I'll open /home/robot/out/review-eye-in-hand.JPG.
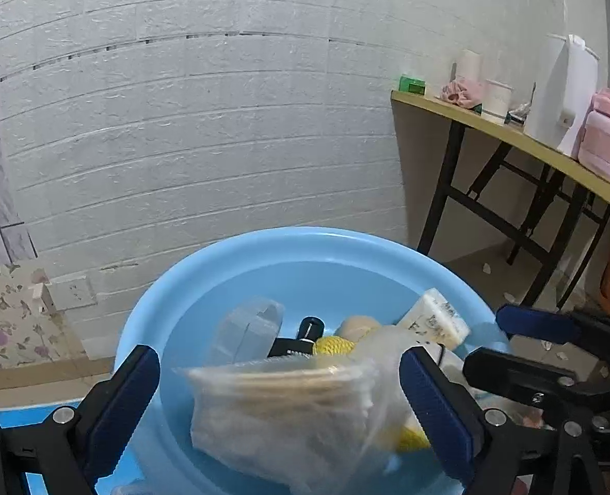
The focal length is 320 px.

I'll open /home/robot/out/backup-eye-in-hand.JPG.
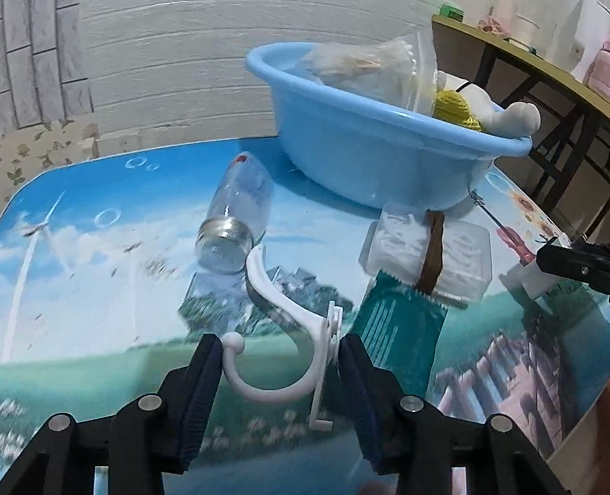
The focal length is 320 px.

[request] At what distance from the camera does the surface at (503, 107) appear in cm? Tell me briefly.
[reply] Looks like 71.6 centimetres.
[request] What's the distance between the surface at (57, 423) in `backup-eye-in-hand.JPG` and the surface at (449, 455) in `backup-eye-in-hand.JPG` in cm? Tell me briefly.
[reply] About 9.9 centimetres, straight-line.
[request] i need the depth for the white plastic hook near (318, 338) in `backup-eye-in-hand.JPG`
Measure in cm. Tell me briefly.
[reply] Close to 13.2 centimetres.
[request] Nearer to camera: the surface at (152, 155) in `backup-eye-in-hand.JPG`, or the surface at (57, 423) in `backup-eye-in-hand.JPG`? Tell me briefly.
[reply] Pretty sure it's the surface at (57, 423) in `backup-eye-in-hand.JPG`.
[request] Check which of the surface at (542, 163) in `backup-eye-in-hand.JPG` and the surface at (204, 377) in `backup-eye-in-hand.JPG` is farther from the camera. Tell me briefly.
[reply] It would be the surface at (542, 163) in `backup-eye-in-hand.JPG`.
